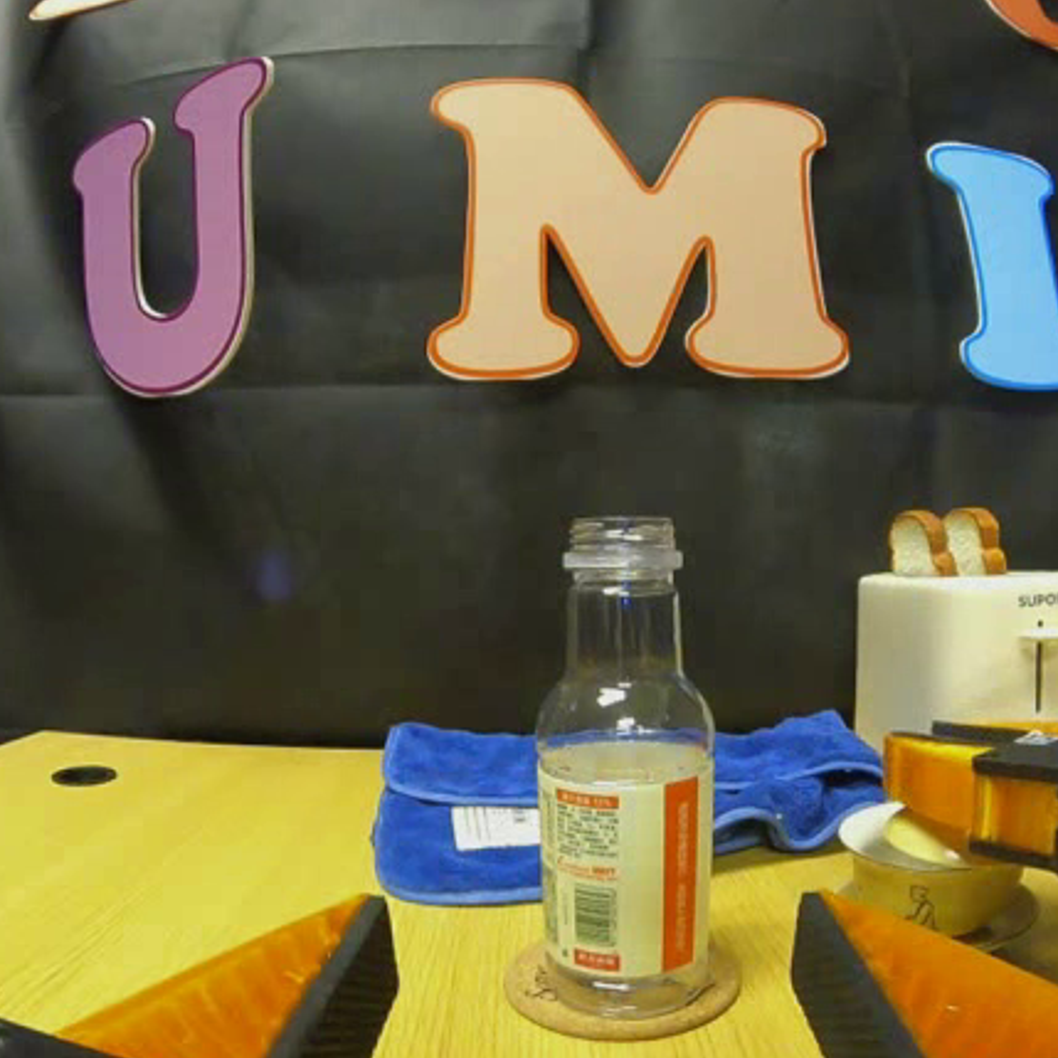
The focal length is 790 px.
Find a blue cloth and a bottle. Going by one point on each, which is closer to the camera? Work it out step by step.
Blue cloth: pixel (800, 768), depth ≈ 46.3 cm
Bottle: pixel (625, 738), depth ≈ 25.4 cm
Compare the depths: 25.4 < 46.3
Answer: bottle
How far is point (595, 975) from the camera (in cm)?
25.8
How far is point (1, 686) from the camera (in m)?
0.605
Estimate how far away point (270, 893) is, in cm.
37.0
